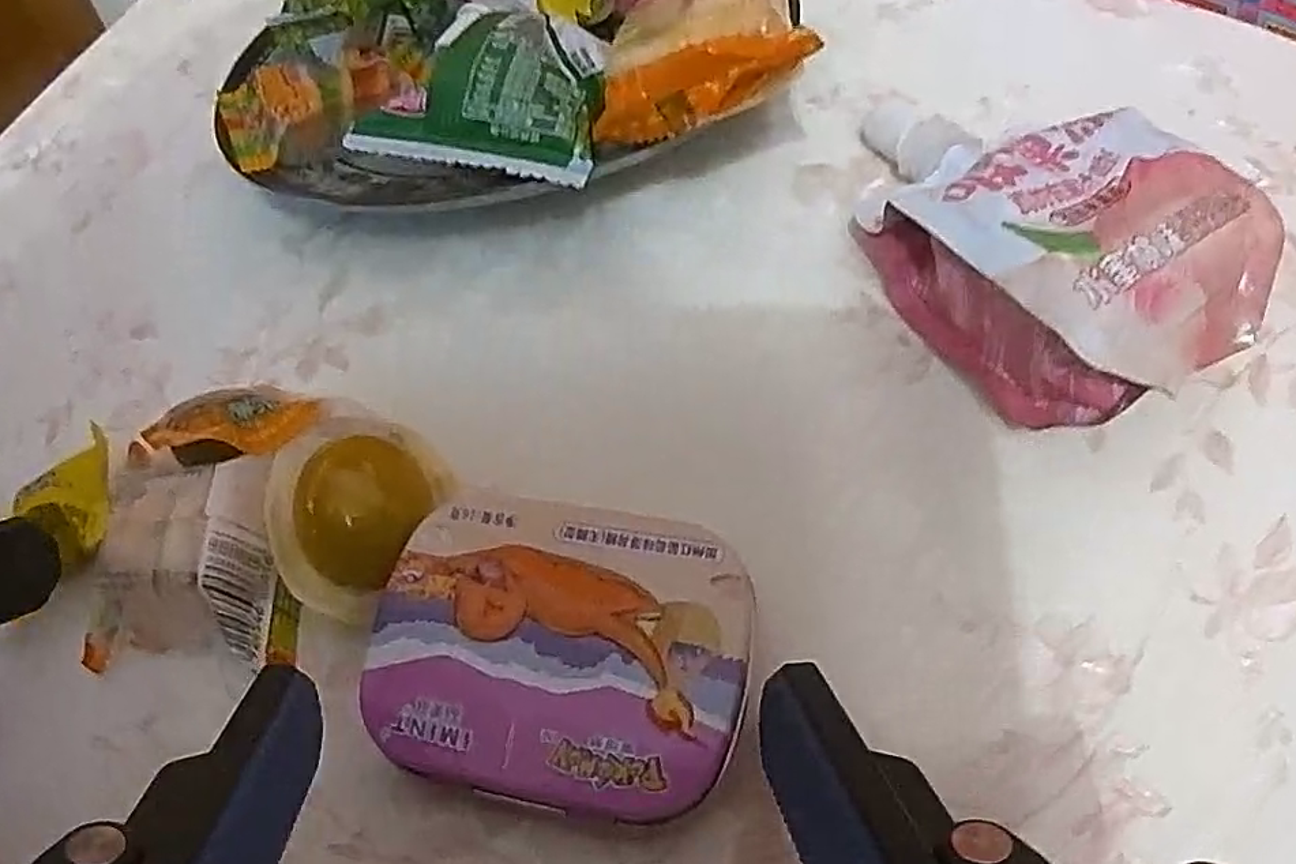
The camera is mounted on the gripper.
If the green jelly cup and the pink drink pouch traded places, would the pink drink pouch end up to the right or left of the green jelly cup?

left

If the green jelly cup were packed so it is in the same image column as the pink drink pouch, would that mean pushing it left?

no

